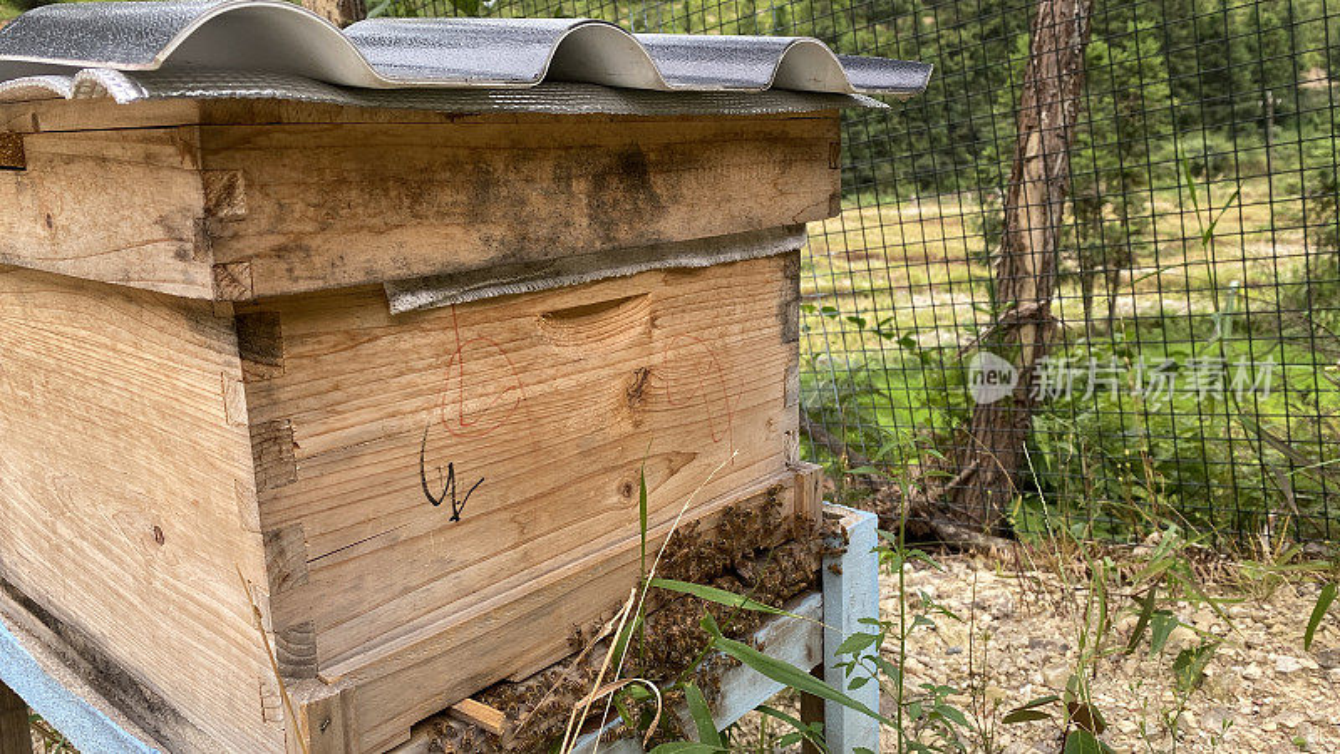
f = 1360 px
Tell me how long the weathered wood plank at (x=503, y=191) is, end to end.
That's around 0.413 m.
